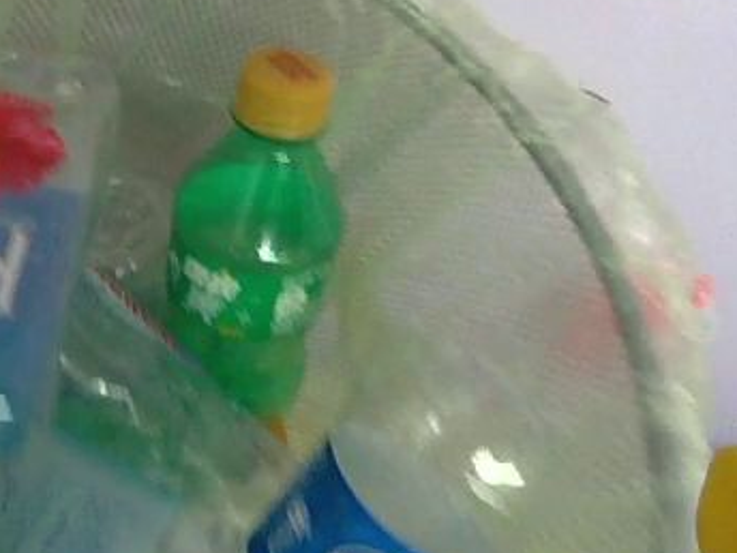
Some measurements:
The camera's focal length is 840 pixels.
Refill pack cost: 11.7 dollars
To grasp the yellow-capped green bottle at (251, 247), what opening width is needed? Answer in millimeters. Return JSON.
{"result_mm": 59}
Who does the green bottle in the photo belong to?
The photo can't tell me who owns the green bottle.
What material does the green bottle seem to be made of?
Clear green plastic
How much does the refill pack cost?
The refill pack costs 11.7 dollars.
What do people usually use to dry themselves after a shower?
A towel
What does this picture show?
It shows a green bottle with a yellow-orange cap among other see-through and blue items inside a round, pale mesh container.
